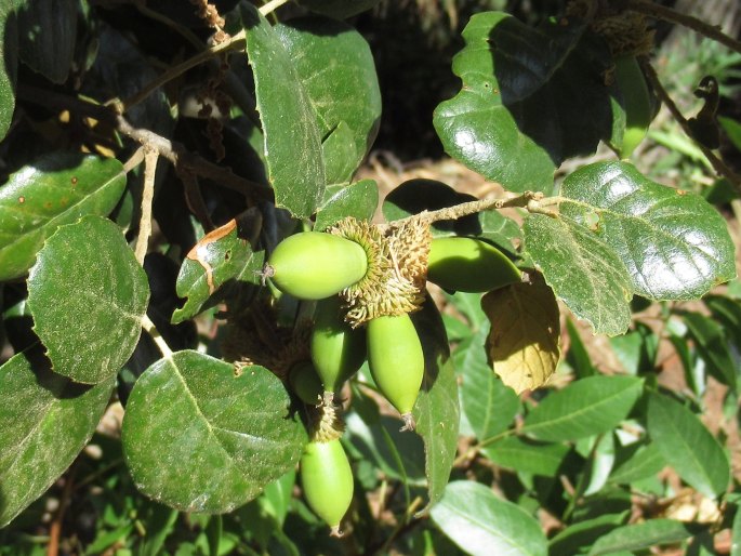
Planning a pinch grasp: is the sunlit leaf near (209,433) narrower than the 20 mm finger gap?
No
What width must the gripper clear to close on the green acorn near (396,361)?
~11 mm
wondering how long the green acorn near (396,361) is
~24 mm
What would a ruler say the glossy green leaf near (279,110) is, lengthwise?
~45 mm
